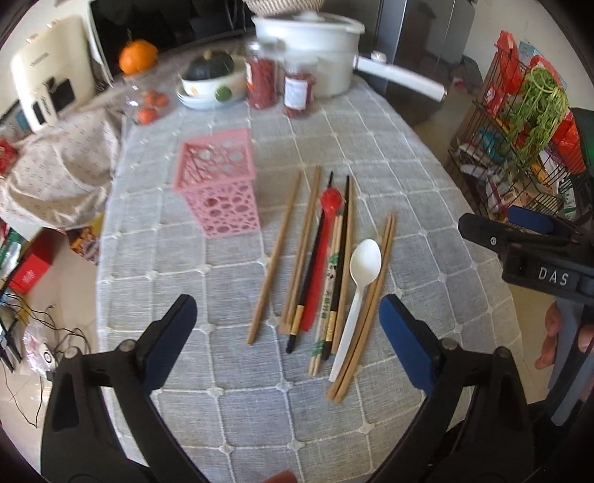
**Question:** Where along the depth axis is the surface at 479,204, counting from the camera, in centimeters? Reply in plain English.
**Answer:** 43.1 centimetres from the camera.

**Question:** Check whether the distance from the camera to the desk at 427,186 exceeds 10 centimetres. (yes/no)
**Answer:** yes

**Question:** How far off is the surface at 191,186 from whoever took this picture, in centimeters? Reply in plain English.
**Answer:** About 18.6 centimetres.

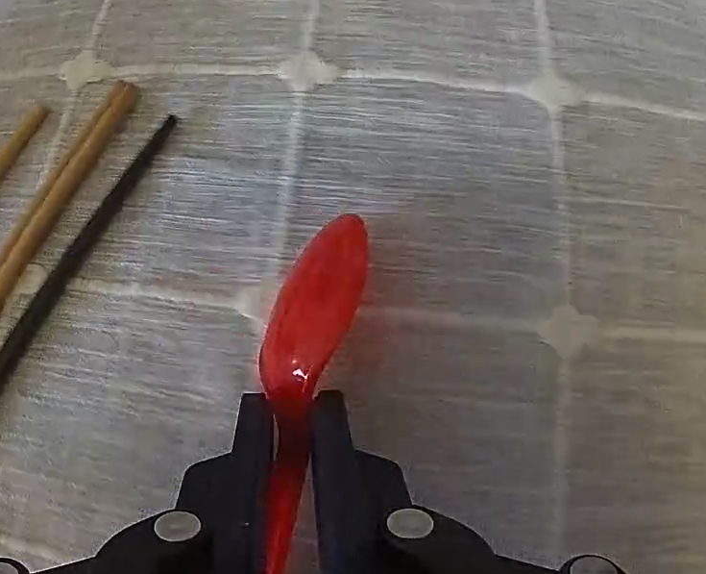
**Question:** Where along the depth axis is the long red plastic spoon at 321,296, counting from the camera, in centimeters? Reply in plain English.
**Answer:** 12.4 centimetres from the camera.

**Question:** Check whether the distance from the camera to the surface at 156,110 exceeds 40 centimetres. (yes/no)
**Answer:** no

**Question:** How far off is the surface at 206,509 from whoever took this picture, in centimeters? Reply in plain English.
**Answer:** About 8.7 centimetres.

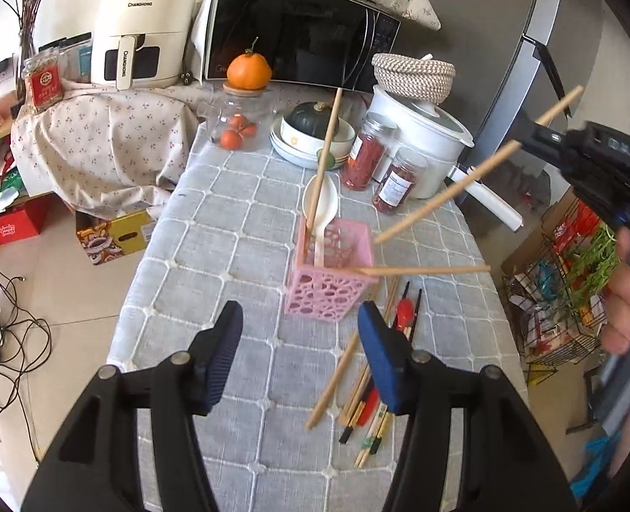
**Question:** Where along the depth axis is the upright wooden chopstick at 322,158, counting from the camera, in centimeters? Reply in plain English.
**Answer:** 22.6 centimetres from the camera.

**Question:** Check whether the distance from the camera to the grey checked tablecloth at 235,213 exceeds 80 centimetres. (yes/no)
**Answer:** no

**Question:** How far off is the white spoon at 321,211 from whoever took this picture, in centimeters? Reply in plain English.
**Answer:** About 25.5 centimetres.

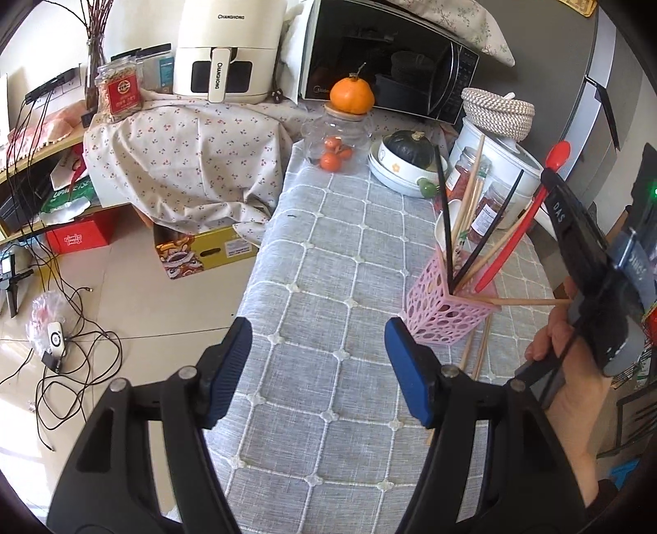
**Question:** Where along the depth axis is the pink holder at 444,312, counting from the camera, in centimeters? Reply in plain English.
**Answer:** 23.1 centimetres from the camera.

**Question:** Check whether the distance from the camera to the surface at 284,334 exceeds 49 centimetres. (yes/no)
**Answer:** no

**Question:** How far off is the surface at 199,104 from whoever took this picture, in centimeters? Reply in plain English.
**Answer:** About 41.7 centimetres.

